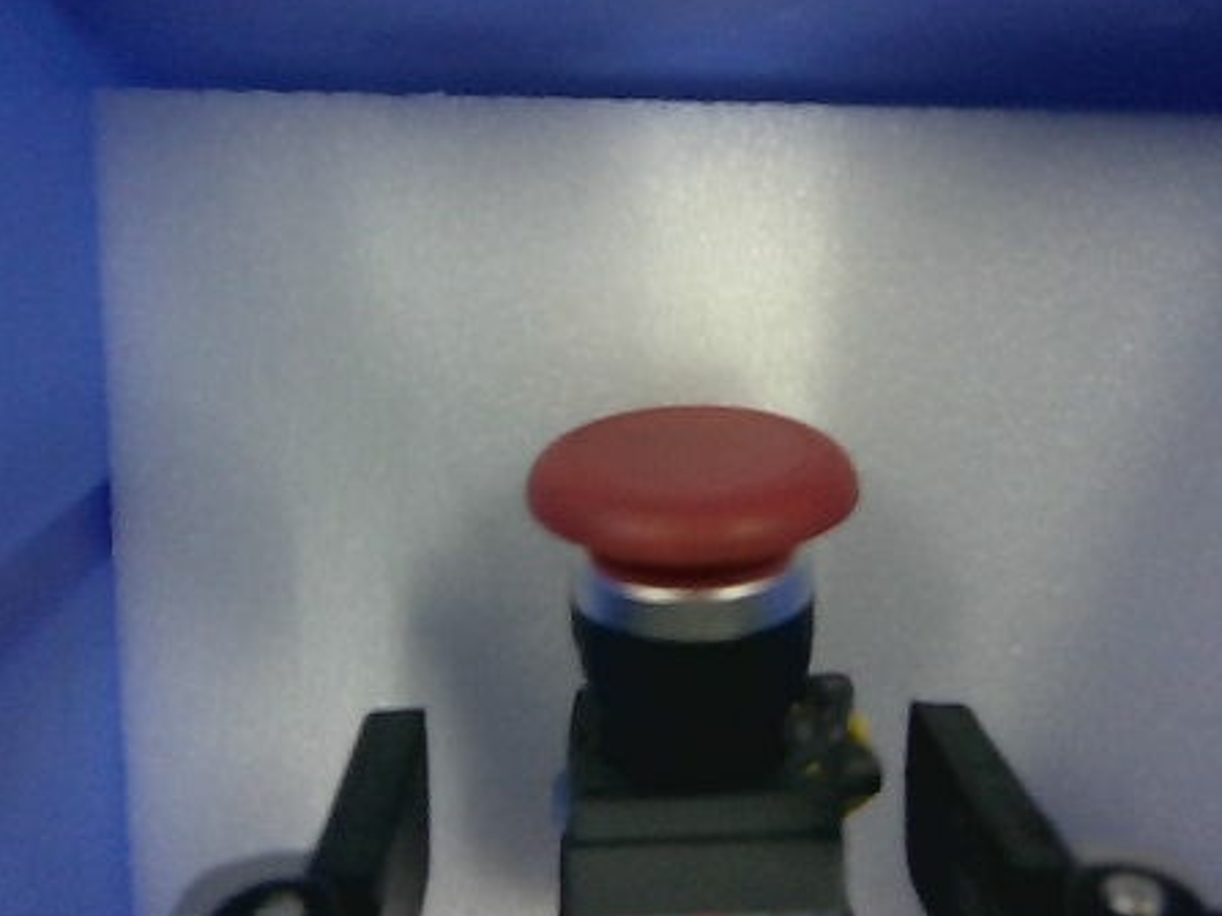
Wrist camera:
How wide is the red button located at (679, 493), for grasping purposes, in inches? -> 1.5 inches
